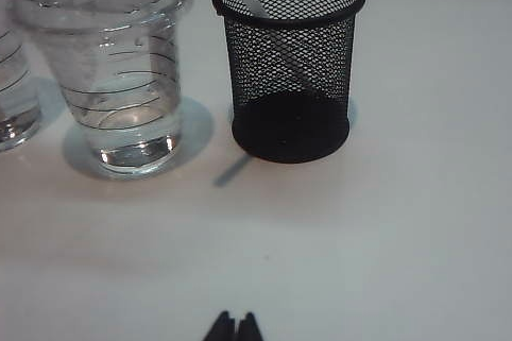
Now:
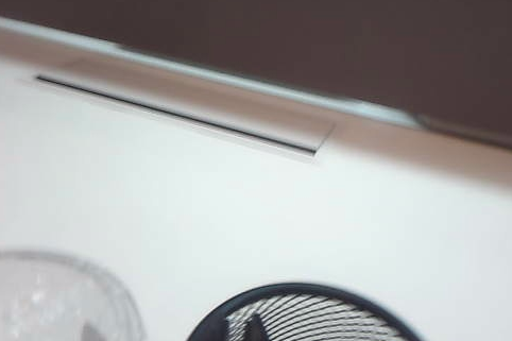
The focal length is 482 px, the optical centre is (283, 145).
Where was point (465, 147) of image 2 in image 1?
out of view
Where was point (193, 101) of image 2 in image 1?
out of view
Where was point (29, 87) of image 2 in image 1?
out of view
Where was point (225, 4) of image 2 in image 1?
out of view
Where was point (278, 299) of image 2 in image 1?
out of view
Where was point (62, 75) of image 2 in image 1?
out of view
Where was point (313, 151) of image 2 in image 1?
out of view
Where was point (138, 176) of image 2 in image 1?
out of view
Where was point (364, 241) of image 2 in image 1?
hidden
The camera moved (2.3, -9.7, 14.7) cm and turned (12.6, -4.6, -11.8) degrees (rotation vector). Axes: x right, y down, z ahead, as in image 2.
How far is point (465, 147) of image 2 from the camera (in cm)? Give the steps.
Same point in image 1: out of view, so can't triangulate
Depth by eye ≈ 57.8 cm
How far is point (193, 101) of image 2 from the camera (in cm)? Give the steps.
Same point in image 1: out of view, so can't triangulate
Depth by eye ≈ 60.6 cm
